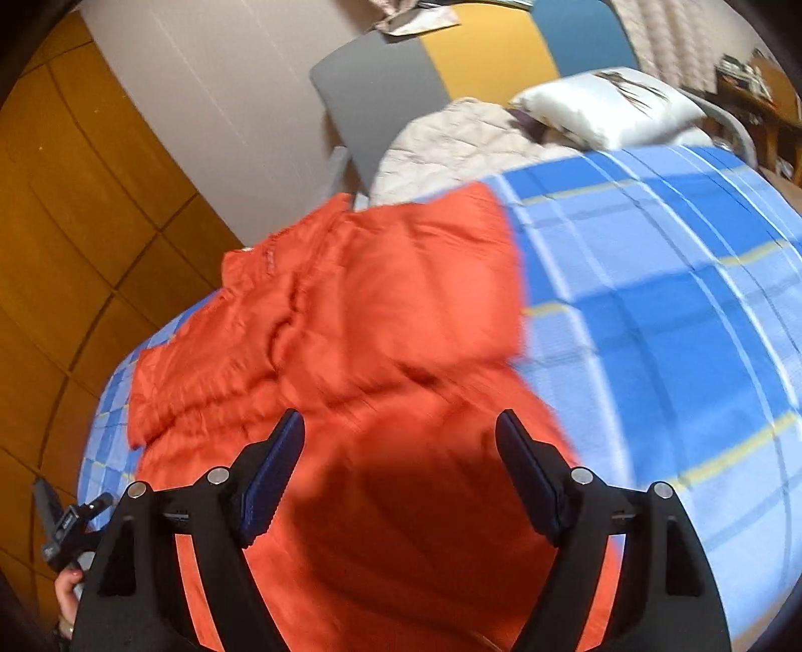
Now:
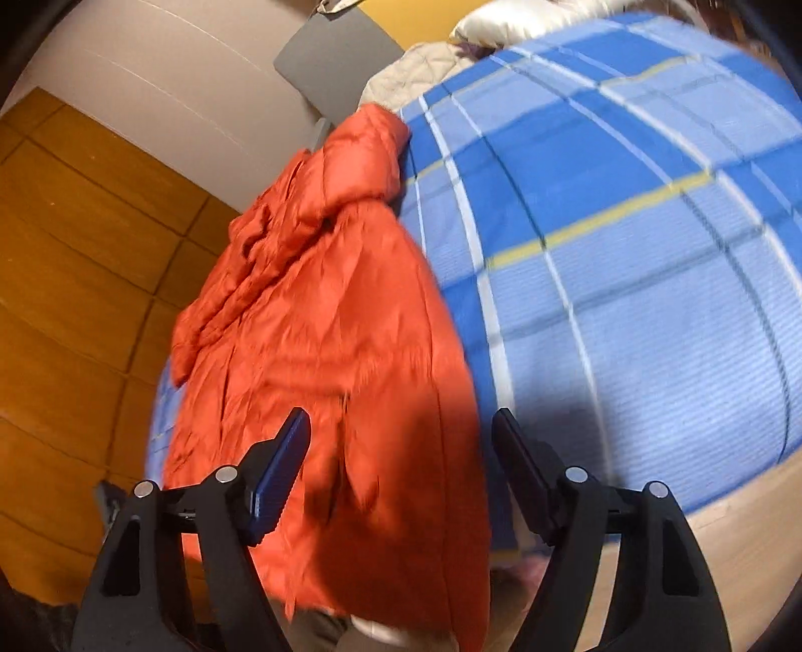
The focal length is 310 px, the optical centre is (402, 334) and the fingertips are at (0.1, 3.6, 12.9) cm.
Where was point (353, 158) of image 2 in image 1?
[479, 283]
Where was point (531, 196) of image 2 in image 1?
[681, 420]
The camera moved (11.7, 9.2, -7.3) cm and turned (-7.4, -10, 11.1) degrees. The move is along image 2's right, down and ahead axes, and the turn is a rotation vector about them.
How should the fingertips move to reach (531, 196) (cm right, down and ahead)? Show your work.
Same point in image 1: (681, 420)
Lens distortion: too large to triangulate
Depth by eye ≈ 18.2 cm
Right of the camera ≈ 8.7 cm
Down from the camera ≈ -9.4 cm
From the fingertips = (right, down, depth) - fingertips = (8.7, -9.4, 18.2) - (0.1, 3.6, 12.9) = (8.6, -13.0, 5.3) cm
Would closing now pinch that exact spot? no
